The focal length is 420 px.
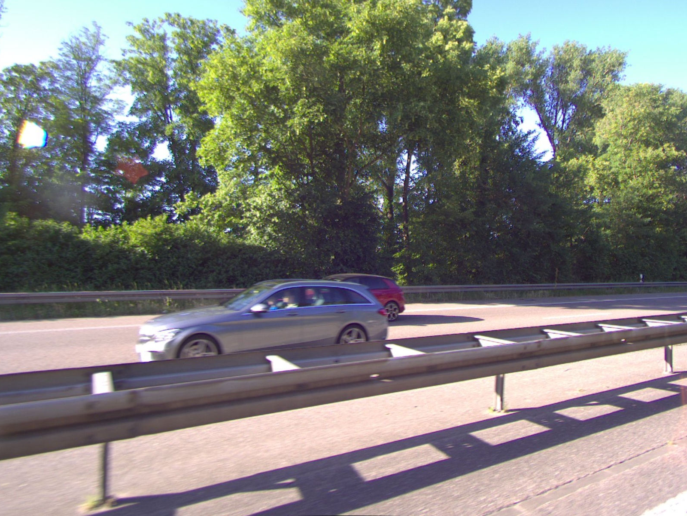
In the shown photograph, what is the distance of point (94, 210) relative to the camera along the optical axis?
3106cm

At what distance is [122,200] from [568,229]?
31.6 m

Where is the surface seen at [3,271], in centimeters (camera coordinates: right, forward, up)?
(-1161, 1464, -45)

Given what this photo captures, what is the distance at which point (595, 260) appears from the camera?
30.8 m

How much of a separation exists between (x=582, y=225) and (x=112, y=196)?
34539 mm

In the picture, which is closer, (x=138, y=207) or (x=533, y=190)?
(x=533, y=190)

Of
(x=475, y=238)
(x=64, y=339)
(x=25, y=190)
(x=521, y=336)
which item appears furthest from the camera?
(x=25, y=190)

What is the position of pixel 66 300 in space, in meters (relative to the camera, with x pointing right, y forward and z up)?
(-8.93, 13.81, -1.33)

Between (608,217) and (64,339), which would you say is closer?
(64,339)

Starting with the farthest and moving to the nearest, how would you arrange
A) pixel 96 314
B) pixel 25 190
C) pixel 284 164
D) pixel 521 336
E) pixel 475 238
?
1. pixel 25 190
2. pixel 475 238
3. pixel 284 164
4. pixel 96 314
5. pixel 521 336

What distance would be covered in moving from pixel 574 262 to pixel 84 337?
3203 cm

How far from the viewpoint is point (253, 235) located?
19493mm

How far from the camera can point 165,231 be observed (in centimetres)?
1723

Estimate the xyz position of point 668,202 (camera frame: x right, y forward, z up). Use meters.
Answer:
(25.81, 33.11, 4.24)

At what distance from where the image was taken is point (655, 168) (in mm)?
35312

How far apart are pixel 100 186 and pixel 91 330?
91.3 ft

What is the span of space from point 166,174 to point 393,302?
2945 cm

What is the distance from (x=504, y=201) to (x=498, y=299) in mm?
8565

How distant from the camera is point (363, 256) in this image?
2151 cm

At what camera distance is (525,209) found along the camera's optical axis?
26.3 meters

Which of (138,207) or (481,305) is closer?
(481,305)

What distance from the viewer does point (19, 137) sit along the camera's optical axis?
37.3 meters

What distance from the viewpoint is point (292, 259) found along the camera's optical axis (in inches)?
774
